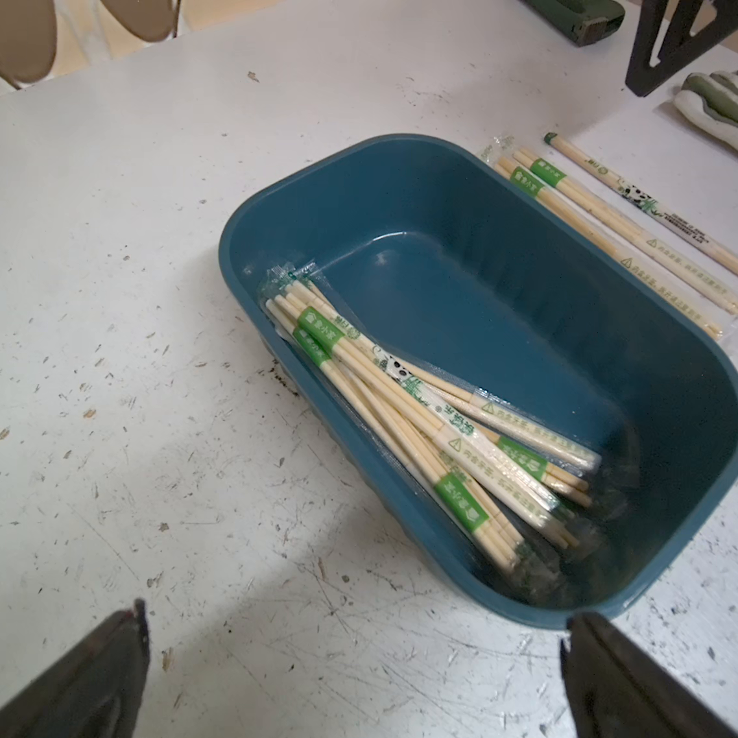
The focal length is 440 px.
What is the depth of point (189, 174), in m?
0.345
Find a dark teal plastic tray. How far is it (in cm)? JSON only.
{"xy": [430, 244], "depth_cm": 30.7}
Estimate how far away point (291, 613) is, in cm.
20.1
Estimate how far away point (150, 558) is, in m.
0.211
